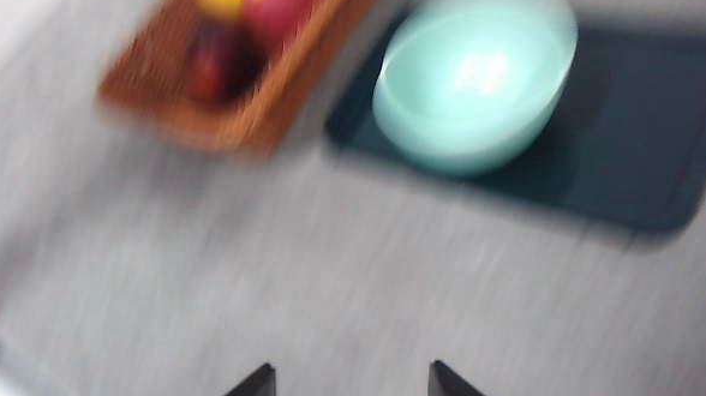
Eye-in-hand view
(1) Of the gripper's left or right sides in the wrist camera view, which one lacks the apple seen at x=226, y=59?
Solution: Right
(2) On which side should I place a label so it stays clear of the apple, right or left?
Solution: Right
